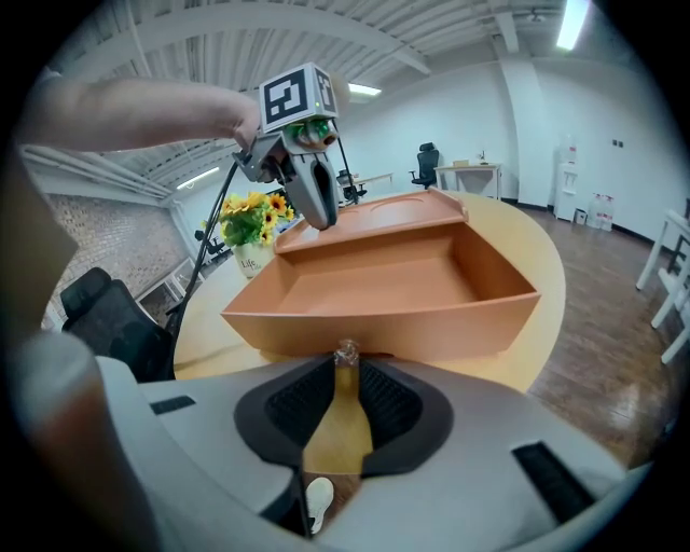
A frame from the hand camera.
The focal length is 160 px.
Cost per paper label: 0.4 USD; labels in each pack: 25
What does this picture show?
It shows an orange-brown box with its lid folded back on a round wooden table in an office-like room, with a person's arm holding a gripper device above it.
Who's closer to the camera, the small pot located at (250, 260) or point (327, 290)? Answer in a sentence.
Of point (327, 290) and the small pot located at (250, 260), the one nearer the lens is point (327, 290).
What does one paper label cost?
One paper label costs 0.4 USD.
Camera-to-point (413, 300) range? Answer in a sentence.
The scene depth at point (413, 300) is 16.3 centimetres.
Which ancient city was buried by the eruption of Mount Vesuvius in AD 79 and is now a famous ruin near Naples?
Pompeii
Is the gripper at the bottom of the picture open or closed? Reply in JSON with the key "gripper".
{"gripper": "open"}
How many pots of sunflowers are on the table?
Just one.
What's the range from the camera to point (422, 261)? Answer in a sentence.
In this image, the depth of point (422, 261) is roughly 20.8 centimetres.
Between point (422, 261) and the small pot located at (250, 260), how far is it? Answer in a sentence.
Point (422, 261) lies at a distance from the small pot located at (250, 260) of about 31.6 centimetres.
